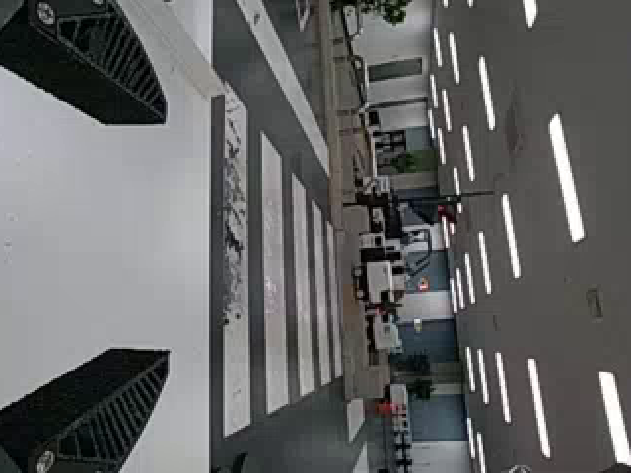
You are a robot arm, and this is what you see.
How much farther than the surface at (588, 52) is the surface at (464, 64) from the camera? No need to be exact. about 17 feet
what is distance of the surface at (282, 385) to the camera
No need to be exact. about 12 feet
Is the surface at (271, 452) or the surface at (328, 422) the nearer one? the surface at (271, 452)
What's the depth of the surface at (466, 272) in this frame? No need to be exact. about 36 feet
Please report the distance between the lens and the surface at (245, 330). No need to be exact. about 9 feet
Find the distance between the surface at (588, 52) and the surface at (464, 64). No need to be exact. about 18 feet
